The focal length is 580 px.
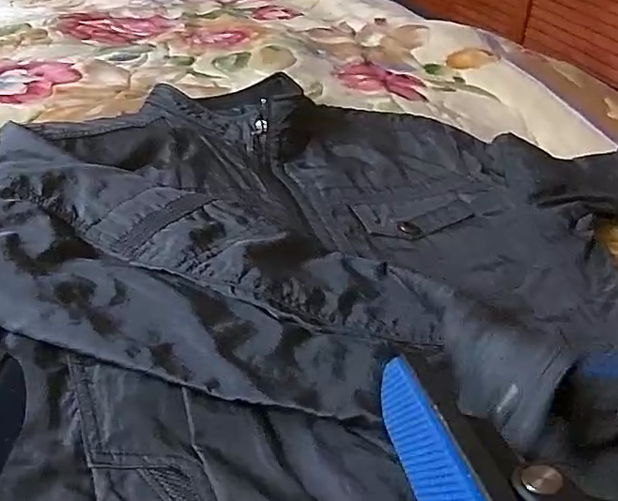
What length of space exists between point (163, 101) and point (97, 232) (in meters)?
0.22

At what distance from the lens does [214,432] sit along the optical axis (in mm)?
238

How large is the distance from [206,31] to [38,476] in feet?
2.45

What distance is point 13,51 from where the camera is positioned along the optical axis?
0.64 m

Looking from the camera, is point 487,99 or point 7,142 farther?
point 487,99

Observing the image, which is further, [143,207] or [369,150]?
[369,150]

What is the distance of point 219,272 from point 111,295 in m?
0.06

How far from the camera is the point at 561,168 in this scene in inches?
20.53

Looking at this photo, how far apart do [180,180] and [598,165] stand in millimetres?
440

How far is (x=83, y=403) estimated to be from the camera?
0.772ft

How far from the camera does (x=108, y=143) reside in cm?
42.3

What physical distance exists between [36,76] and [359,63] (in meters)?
0.41

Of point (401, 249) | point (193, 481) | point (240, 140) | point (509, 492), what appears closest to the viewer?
point (509, 492)

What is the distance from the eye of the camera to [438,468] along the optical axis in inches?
3.73

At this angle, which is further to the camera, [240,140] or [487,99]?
[487,99]

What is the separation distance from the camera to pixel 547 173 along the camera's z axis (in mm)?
498

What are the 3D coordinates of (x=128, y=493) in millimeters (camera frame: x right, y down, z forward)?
(-66, 96, 203)

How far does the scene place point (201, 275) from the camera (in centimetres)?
32.2

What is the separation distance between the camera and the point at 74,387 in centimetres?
24.1

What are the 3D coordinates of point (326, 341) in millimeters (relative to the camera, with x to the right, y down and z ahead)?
(10, 48, 301)

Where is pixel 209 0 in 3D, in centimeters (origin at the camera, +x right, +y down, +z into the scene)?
(-17.1, -46.1, 98.7)

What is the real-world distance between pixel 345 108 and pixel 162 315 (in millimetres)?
343

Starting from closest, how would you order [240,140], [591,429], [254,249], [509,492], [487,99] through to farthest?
[509,492] → [591,429] → [254,249] → [240,140] → [487,99]
